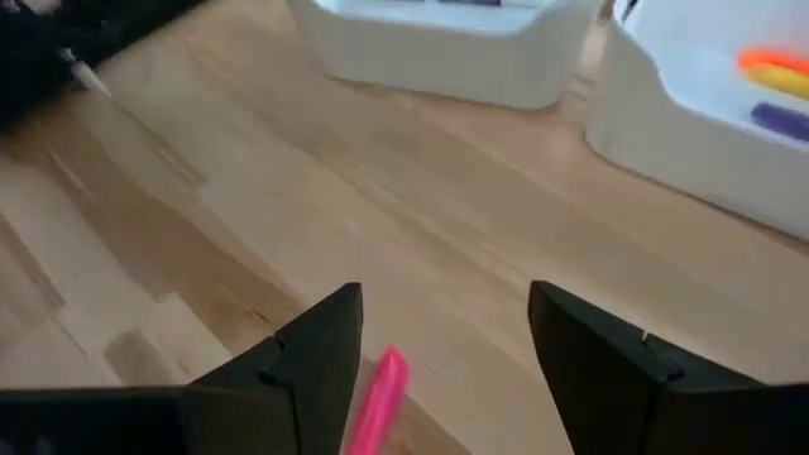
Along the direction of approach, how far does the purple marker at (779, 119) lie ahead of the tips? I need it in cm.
15.2
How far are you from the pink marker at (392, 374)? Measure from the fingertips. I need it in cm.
9.2
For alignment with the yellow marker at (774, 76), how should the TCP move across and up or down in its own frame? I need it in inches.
8.4 right / 2.2 up
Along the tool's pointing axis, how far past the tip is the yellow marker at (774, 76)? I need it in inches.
6.8
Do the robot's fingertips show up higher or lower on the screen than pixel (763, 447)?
higher
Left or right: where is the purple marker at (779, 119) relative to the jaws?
right
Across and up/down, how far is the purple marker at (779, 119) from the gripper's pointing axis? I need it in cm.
20.7 right / 3.2 up
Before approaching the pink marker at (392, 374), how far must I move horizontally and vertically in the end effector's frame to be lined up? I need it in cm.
1.9 left / 7.1 down
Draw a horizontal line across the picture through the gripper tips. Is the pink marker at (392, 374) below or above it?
below
